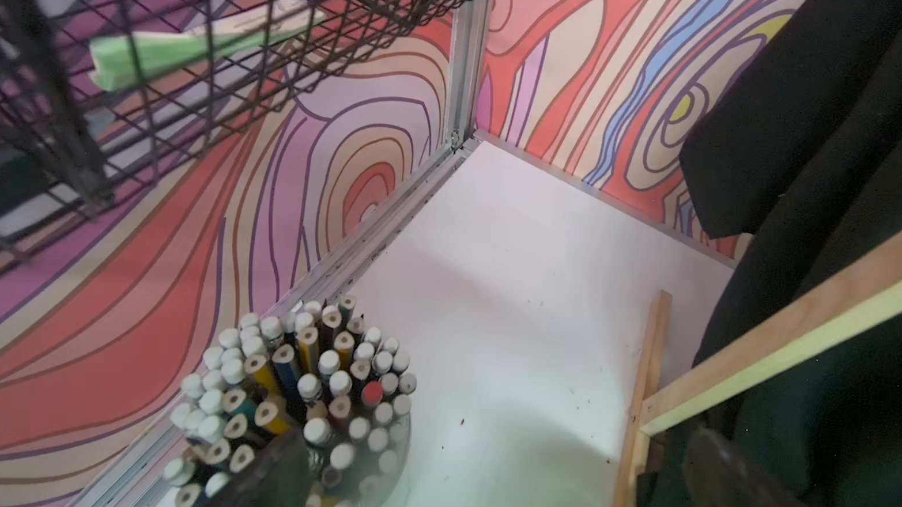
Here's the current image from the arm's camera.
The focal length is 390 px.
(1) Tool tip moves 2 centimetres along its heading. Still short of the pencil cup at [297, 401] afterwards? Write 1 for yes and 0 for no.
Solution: 1
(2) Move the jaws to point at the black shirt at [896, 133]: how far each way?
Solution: 20.9 centimetres right and 4.1 centimetres up.
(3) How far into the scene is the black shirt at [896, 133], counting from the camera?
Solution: About 20.0 centimetres.
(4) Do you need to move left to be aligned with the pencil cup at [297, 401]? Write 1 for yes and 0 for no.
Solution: 1
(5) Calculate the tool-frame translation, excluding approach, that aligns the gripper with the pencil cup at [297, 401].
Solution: 7.2 centimetres left and 2.7 centimetres down.
